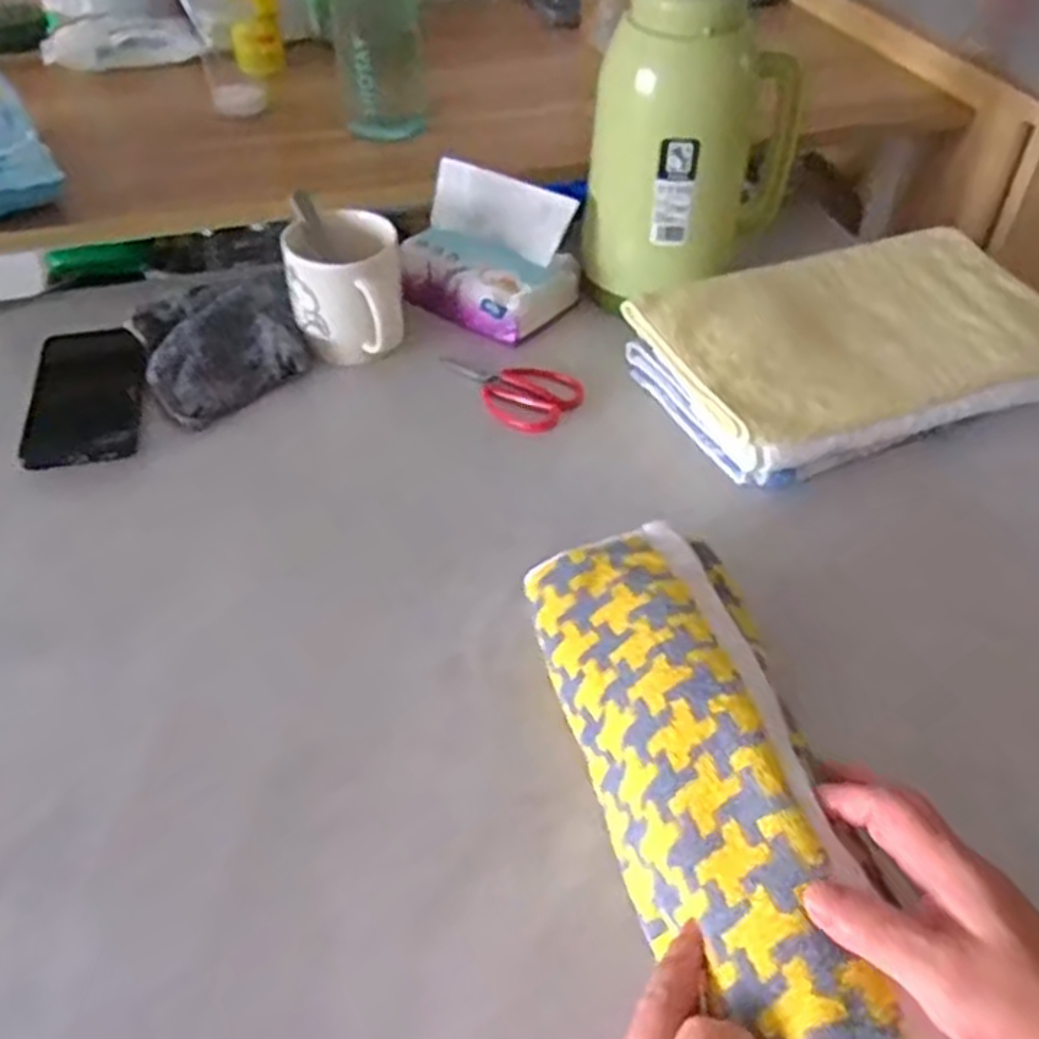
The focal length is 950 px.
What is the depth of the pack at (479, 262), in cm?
78.6
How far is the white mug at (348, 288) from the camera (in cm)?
74.2
